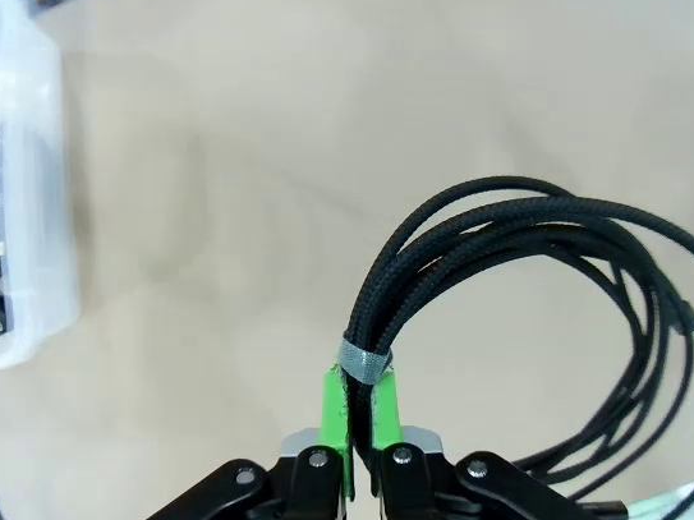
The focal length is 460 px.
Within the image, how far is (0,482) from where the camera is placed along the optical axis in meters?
0.402

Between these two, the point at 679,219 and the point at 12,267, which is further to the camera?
the point at 679,219

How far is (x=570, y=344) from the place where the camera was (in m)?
0.373

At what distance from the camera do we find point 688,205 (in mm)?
365

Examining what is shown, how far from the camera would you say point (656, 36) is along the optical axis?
0.363 meters

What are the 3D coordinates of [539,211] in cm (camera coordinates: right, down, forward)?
(6.0, -1.6, 13.5)

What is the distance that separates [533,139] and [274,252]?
24.3cm

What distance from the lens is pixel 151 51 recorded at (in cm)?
38.5

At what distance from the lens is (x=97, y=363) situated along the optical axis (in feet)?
1.284

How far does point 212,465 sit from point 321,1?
436 millimetres

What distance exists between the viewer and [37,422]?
1.300 feet

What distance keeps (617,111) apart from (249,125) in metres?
0.336

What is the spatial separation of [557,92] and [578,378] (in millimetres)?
259

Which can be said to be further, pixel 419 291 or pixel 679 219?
pixel 679 219

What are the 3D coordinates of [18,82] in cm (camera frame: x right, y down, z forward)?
(-26.8, -14.8, 29.1)

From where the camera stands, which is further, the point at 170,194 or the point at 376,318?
the point at 170,194

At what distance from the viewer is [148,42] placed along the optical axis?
1.264 ft
